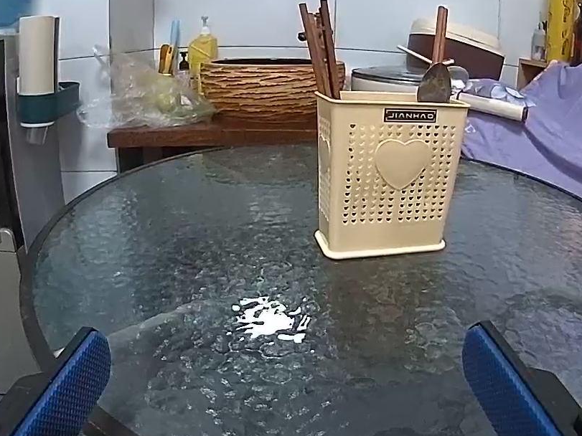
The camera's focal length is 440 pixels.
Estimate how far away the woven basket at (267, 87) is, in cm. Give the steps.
Physical size ≈ 13.7 cm
Edges: (258, 59), (258, 116)
Size in the image = 116 - 59 = 57 px
Distance from the camera = focal length · physical size / size in the image = 440 · 13.7 / 57 = 105.8 cm
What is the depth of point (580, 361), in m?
0.273
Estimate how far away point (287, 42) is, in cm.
137.2
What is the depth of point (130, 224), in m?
0.506
